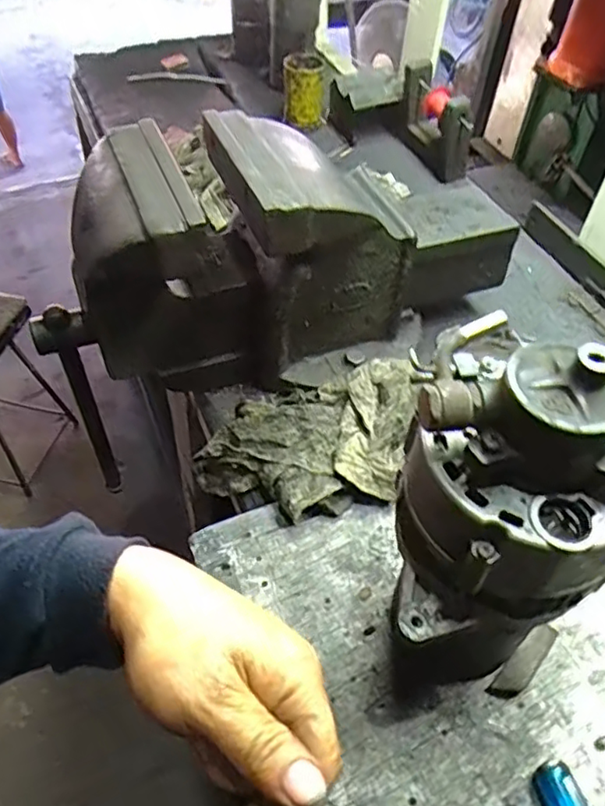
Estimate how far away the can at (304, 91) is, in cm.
115.2
